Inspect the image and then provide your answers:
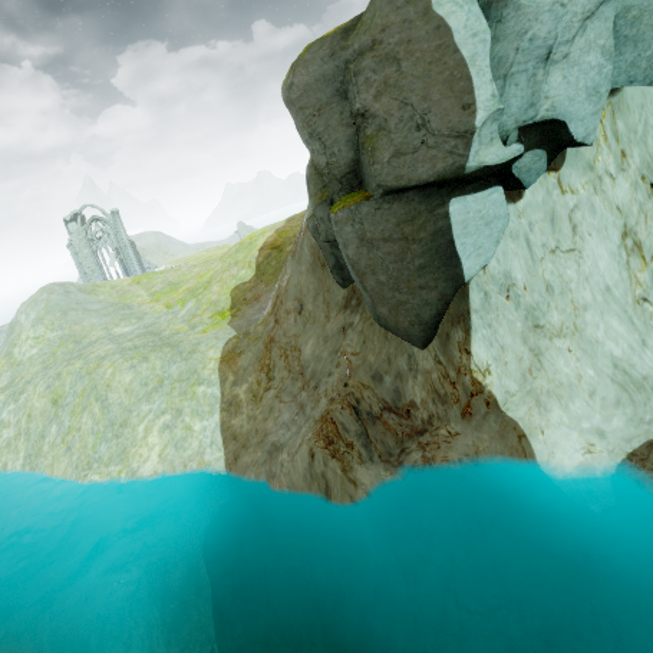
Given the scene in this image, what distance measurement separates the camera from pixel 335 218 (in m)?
14.1

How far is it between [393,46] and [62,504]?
22.3 meters

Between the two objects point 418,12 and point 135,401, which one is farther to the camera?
point 135,401

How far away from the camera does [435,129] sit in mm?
12636

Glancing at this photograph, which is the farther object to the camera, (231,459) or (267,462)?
(231,459)

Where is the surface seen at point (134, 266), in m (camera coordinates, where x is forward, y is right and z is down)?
(58.53, -25.79, -8.14)

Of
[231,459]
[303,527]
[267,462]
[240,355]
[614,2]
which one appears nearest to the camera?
[614,2]

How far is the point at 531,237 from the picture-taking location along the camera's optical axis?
47.2 feet

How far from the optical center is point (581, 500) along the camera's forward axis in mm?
12754

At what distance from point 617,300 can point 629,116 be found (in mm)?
4962

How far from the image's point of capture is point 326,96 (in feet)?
46.0

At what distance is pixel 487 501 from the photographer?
13829 millimetres

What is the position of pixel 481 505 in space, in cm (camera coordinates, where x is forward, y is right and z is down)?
(1382, 423, 493)

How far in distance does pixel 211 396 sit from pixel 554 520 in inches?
521

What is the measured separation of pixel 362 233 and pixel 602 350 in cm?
747

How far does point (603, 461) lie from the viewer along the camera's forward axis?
13.0 m

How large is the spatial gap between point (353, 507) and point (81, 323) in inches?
973

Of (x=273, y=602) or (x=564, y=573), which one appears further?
(x=273, y=602)

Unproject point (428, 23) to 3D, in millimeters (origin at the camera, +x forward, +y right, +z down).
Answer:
(12273, 2759, -8343)

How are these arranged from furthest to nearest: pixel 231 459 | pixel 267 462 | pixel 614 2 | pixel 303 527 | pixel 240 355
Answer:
1. pixel 240 355
2. pixel 231 459
3. pixel 267 462
4. pixel 303 527
5. pixel 614 2

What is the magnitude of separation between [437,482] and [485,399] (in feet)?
9.65

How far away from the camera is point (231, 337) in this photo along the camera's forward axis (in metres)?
22.2

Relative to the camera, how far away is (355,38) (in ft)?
43.1
